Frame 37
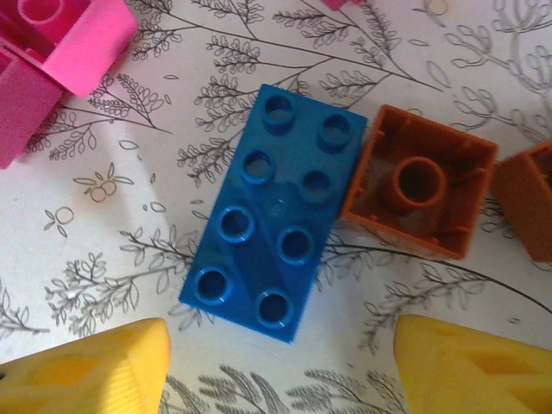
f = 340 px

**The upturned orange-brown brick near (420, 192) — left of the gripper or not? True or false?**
False

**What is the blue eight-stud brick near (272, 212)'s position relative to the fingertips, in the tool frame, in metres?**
Left: 0.003 m; up: 0.033 m; forward: 0.011 m

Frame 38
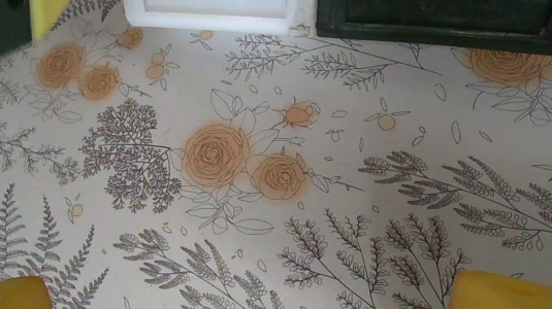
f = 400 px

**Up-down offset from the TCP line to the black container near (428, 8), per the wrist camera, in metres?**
Up: 0.048 m

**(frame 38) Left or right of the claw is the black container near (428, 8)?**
Right

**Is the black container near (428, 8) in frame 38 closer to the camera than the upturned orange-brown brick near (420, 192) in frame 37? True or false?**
False

